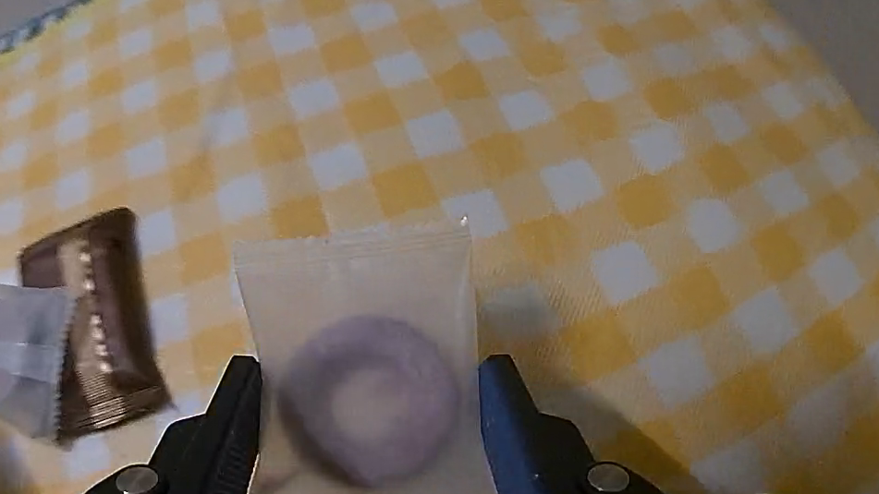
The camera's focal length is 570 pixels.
Which direction, right or left, should a viewer glance to move from the frosted white packet near (371,462) over to the brown packet near (109,378) in this picture?
(A) right (B) left
=> (B) left
If this photo were rotated 180 degrees, would the frosted white packet near (371,462) end up to the right or left of the brown packet near (109,378)?
(A) left (B) right
=> (A) left
Leaving out the nearer of the frosted white packet near (371,462) and the brown packet near (109,378) to the camera, is the brown packet near (109,378) the one left?
(A) no (B) yes
=> (B) yes
If the camera pans left, will the yellow checked cloth near (710,265) drift toward the middle of the frame?
(A) yes (B) no
=> (B) no
To get the yellow checked cloth near (710,265) centred in the shot as soon as possible, should the camera turn right or left?
(A) right (B) left
=> (A) right
Someone says the brown packet near (109,378) is nearer to the camera than the frosted white packet near (371,462). Are they right?
(A) yes (B) no
=> (B) no
